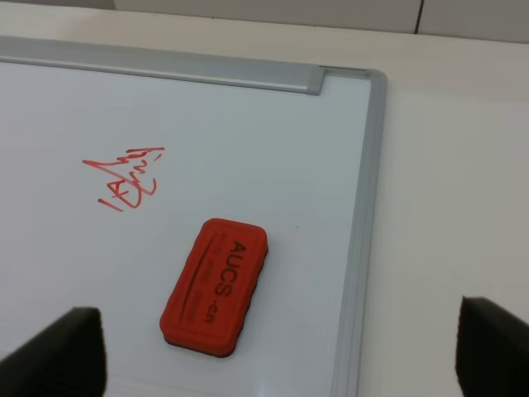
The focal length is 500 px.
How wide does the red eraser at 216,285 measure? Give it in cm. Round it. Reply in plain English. The red eraser at 216,285 is approximately 6 centimeters in width.
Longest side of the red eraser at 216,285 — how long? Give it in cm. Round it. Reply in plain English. At full length, the red eraser at 216,285 measures close to 11 centimeters.
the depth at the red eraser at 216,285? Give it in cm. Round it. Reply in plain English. In this image, the depth of the red eraser at 216,285 is roughly 39 centimeters.
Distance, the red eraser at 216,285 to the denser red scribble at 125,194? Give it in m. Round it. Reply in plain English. A string stretched from the red eraser at 216,285 to the denser red scribble at 125,194 would measure 0.15 meters.
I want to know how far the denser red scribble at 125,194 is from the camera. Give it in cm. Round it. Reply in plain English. The distance from the camera to the denser red scribble at 125,194 is 48 centimeters.
